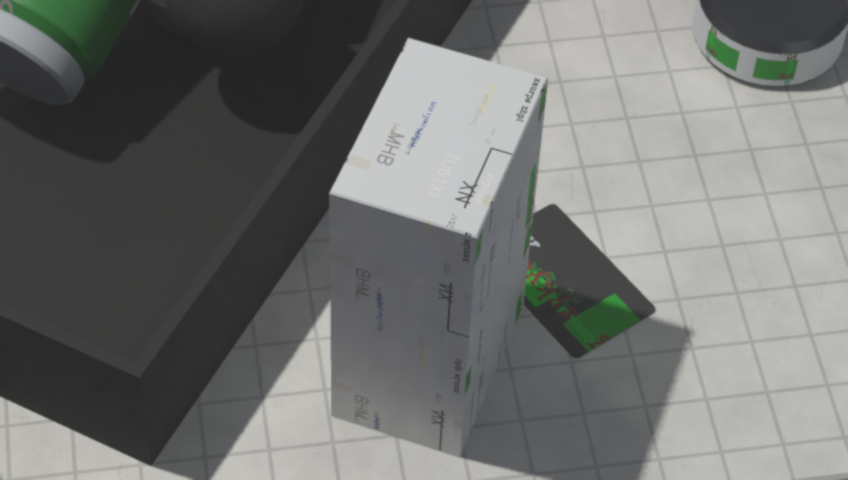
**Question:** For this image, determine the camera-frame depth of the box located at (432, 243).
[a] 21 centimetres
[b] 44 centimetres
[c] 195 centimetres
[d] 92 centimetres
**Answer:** [d]

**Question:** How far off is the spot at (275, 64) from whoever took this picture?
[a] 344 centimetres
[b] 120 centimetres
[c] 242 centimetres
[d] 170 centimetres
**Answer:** [b]

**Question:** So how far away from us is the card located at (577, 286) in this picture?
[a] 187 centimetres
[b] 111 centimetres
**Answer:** [b]

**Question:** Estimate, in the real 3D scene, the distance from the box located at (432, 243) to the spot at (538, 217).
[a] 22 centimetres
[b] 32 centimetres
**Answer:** [a]

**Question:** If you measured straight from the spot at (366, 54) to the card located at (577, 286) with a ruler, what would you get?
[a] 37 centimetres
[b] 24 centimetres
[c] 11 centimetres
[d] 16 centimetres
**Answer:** [d]

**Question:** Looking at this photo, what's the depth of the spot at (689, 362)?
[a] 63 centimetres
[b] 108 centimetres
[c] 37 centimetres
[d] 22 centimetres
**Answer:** [b]

